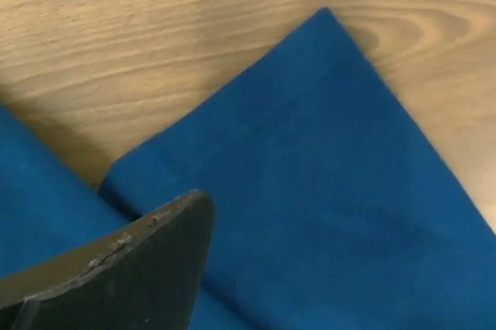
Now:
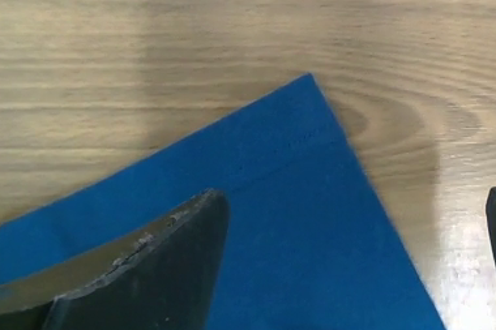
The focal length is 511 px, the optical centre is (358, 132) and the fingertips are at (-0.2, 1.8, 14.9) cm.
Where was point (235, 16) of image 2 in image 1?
out of view
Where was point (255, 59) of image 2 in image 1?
[284, 4]
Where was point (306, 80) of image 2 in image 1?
[323, 13]
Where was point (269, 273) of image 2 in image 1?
[319, 168]
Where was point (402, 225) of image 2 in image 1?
[420, 116]
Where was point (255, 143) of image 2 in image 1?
[292, 69]
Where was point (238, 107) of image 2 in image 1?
[273, 45]
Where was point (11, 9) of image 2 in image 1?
[103, 1]
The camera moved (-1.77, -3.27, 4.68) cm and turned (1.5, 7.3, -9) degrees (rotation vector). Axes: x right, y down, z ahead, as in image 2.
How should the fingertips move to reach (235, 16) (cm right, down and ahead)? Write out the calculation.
Same point in image 1: out of view, so can't triangulate
Estimated depth ≈ 17.8 cm
Right of the camera = (x - centre x) × depth / focal length = (235 - 358) × 17.8 / 511 = -4.3 cm
Down from the camera = (y - centre y) × depth / focal length = (16 - 132) × 17.8 / 511 = -4.0 cm
From the fingertips = (right, down, depth) - fingertips = (-4.3, -4.0, 17.8) - (-0.2, 1.8, 14.9) = (-4.1, -5.8, 2.9) cm
Between the fingers? no
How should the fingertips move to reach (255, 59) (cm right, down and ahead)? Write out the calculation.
Same point in image 1: (284, 4)
Lens distortion: small
With the camera's turn undone = (284, 4) rotated by (-1.5, -7.3, 9) degrees = (237, 0)
Disparity in y = 0 - 59 = -59 px
Pixels from centre = 0 - 132 = -132 px
Depth = (focal length × move down - pixels from centre × move ahead) / disparity = (511 × (-3.27) - (-132) × 4.68) / (-59) = (-1670.97 - (-617.76)) / (-59) = -1053.21 / (-59) = 17.9 cm
Right of the camera = (x - centre x) × depth / focal length = (255 - 358) × 17.9 / 511 = -3.6 cm
Down from the camera = (y - centre y) × depth / focal length = (59 - 132) × 17.9 / 511 = -2.6 cm
From the fingertips = (right, down, depth) - fingertips = (-3.6, -2.6, 17.9) - (-0.2, 1.8, 14.9) = (-3.4, -4.4, 3.0) cm
Between the fingers? no
